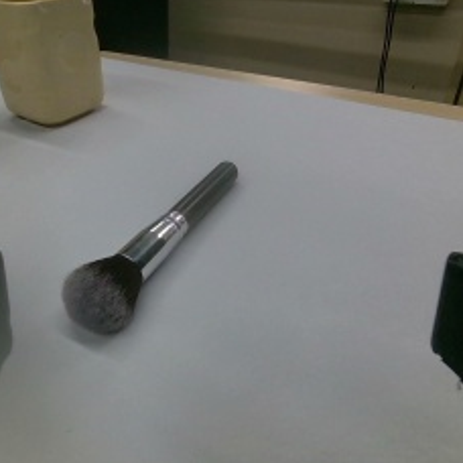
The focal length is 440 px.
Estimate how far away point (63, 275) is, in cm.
24.5
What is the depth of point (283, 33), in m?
1.50
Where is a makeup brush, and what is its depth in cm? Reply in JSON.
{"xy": [104, 283], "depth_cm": 20.1}
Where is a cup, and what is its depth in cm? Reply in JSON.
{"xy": [39, 25], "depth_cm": 36.7}
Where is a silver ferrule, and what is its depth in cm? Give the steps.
Position in the image: (155, 242)
Endpoints: (146, 230), (169, 253)
Size in pixels = sqrt((169 - 146)^2 + (253 - 230)^2) = 33 px
True size: about 1.8 cm
Distance from the camera = focal length * true size / size in pixels = 440 * 1.8 / 33 = 24.0 cm
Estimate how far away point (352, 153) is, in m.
0.34
